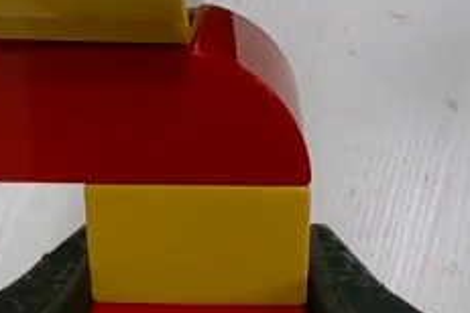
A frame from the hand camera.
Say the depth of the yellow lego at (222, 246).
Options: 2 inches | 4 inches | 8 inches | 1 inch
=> 4 inches
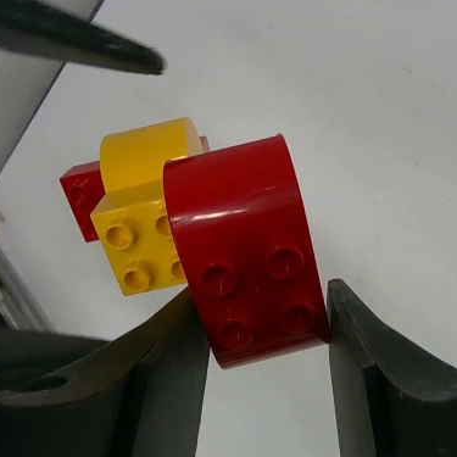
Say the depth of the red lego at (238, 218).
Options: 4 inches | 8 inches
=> 4 inches
